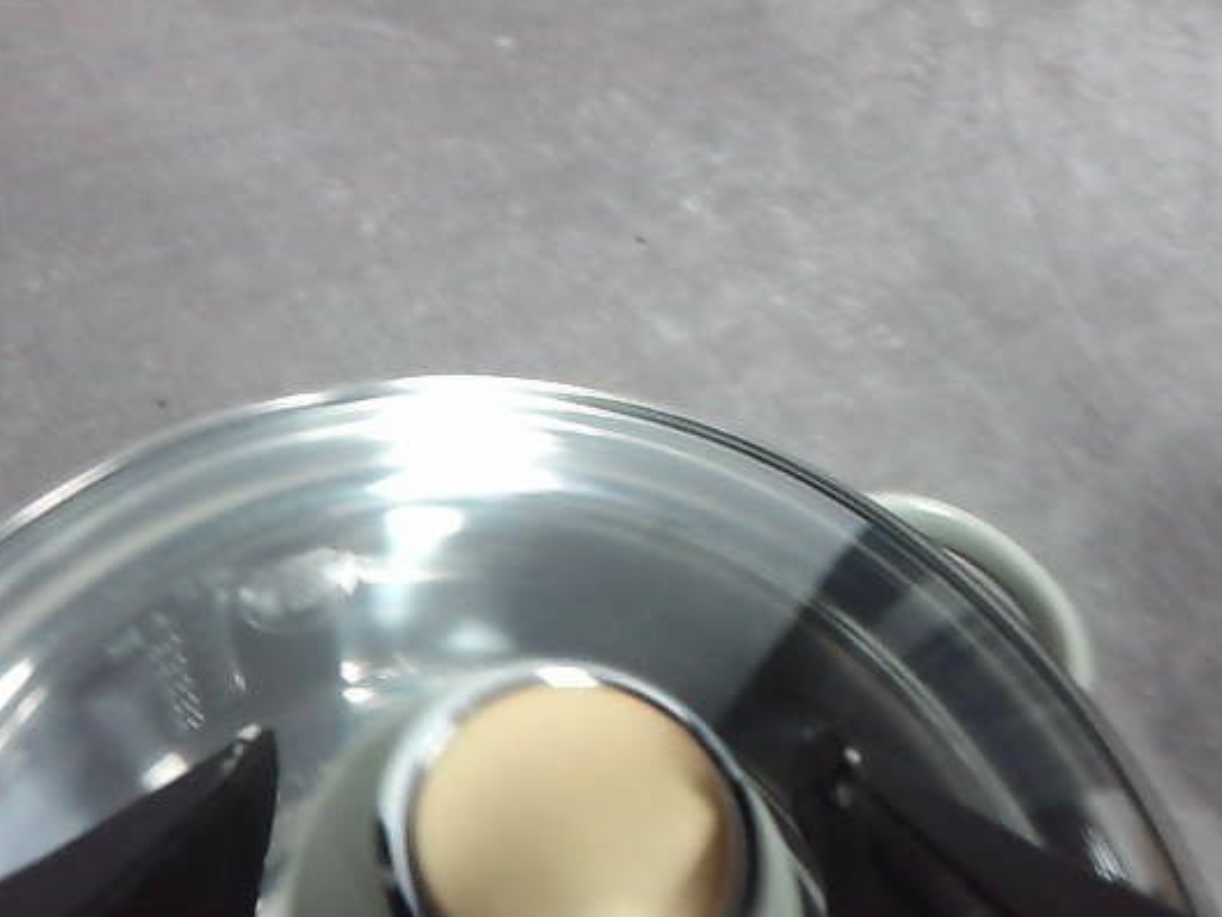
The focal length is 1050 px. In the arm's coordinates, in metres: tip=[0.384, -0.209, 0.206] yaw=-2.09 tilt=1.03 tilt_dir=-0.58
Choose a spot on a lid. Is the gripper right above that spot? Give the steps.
Lid: at (302, 568)
Where the gripper would land: (537, 760)
Error right in the image ≈ -0.044 m
Error up in the image ≈ 0.076 m
Image right, in the arm's axes = (cos(yaw), sin(yaw)) = (cos(-2.09), sin(-2.09)) = (-0.496, -0.868)
Image up, in the arm's axes = (-sin(yaw), cos(yaw)) = (0.868, -0.496)
Move = error right × image right + error up × image up = -0.044 × (-0.496, -0.868) + 0.076 × (0.868, -0.496) = (0.088, 0.000) m
Target = tip + move = (0.384, -0.209) + (0.088, 0.000) = (0.472, -0.209) m
Distance to move = √(0.088² + 0.000²) = 0.088 m
Lined up (within 0.02 m)? 0.088 ≥ 0.02, so no
